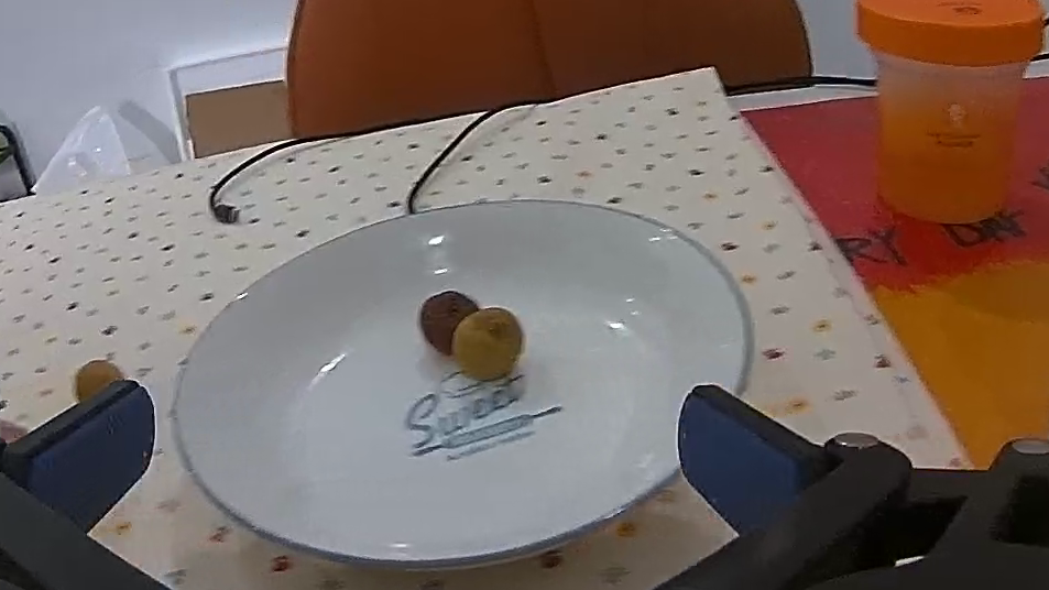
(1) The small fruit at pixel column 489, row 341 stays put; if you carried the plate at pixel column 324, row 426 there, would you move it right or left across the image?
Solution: right
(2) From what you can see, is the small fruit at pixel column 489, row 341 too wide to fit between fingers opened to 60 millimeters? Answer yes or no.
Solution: no
